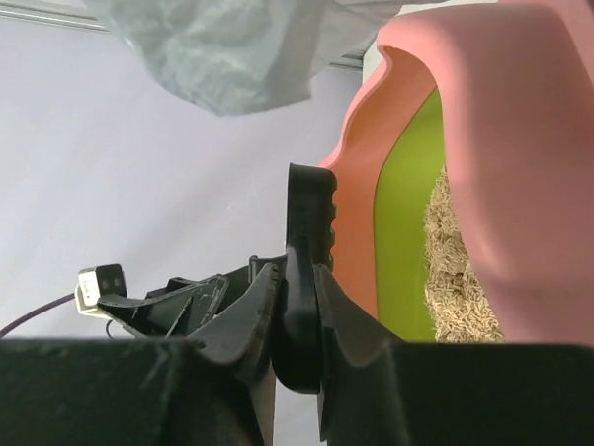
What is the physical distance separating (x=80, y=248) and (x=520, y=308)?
2.464 ft

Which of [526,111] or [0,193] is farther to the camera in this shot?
[0,193]

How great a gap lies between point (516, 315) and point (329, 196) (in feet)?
0.344

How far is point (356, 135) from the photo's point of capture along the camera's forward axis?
0.328 meters

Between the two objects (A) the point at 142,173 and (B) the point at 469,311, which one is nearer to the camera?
(B) the point at 469,311

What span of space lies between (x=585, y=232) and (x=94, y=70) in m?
0.823

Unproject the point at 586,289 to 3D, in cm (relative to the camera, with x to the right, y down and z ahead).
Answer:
(9.9, 2.3, 12.9)

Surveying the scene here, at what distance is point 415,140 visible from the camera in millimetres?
360

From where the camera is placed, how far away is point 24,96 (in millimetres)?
706

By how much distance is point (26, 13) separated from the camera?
0.698m

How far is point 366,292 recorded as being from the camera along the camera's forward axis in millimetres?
380

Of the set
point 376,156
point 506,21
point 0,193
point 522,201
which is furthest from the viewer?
point 0,193

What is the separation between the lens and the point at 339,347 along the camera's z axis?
7.1 centimetres

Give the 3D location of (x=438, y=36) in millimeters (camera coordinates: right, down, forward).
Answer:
(66, -87, 177)

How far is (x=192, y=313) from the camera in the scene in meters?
0.341

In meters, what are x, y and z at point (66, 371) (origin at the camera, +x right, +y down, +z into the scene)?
(-0.020, 0.013, 0.032)

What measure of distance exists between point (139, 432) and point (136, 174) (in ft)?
2.537

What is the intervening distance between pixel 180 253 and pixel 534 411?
756mm

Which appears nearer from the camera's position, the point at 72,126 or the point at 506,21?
the point at 506,21

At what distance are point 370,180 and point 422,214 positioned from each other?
6.9cm

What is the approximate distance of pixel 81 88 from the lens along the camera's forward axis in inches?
28.54

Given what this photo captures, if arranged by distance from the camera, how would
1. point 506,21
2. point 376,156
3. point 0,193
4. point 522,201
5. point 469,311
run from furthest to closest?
point 0,193 > point 376,156 > point 469,311 > point 506,21 > point 522,201

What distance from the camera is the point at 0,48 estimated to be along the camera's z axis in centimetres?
70.2
